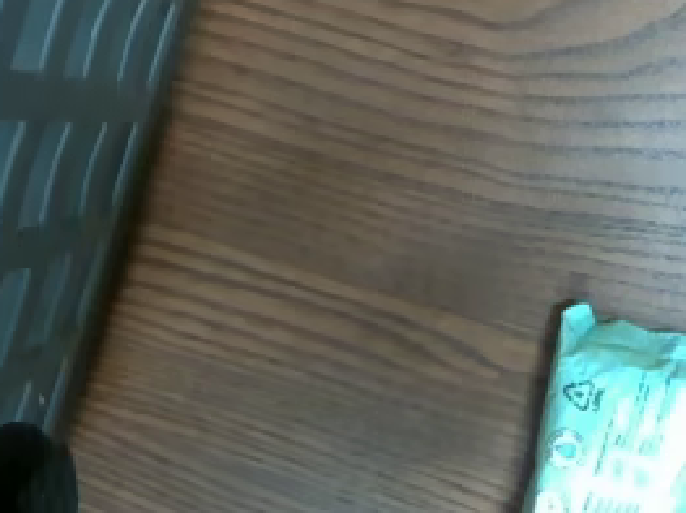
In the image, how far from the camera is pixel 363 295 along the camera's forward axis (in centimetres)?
29.1

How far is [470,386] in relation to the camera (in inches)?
11.29

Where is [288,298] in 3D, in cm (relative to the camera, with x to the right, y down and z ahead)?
(-1.7, 1.4, 29.7)

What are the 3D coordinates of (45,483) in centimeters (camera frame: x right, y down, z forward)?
(-3.3, 2.6, 10.5)

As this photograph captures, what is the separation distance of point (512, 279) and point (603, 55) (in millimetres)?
80

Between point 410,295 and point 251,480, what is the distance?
85 mm

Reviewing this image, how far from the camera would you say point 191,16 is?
289 millimetres

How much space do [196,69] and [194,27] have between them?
0.047 ft

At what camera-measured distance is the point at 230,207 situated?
297mm

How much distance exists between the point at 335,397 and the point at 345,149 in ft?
0.276

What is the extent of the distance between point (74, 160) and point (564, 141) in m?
0.148

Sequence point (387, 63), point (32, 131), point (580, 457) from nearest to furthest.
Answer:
point (32, 131)
point (580, 457)
point (387, 63)

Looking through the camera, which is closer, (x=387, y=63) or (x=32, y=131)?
(x=32, y=131)

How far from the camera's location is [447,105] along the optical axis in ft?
0.910

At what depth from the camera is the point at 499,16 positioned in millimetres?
270

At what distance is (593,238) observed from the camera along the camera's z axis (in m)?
0.272

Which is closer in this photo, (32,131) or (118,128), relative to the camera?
(32,131)

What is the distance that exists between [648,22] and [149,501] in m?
0.237

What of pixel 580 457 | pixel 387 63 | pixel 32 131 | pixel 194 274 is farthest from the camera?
pixel 194 274

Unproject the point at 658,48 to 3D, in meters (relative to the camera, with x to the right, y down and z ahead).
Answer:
(0.103, -0.068, 0.261)

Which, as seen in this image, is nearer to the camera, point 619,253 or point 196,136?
point 619,253

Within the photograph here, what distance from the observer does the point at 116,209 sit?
0.284m

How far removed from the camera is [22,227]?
0.216 metres
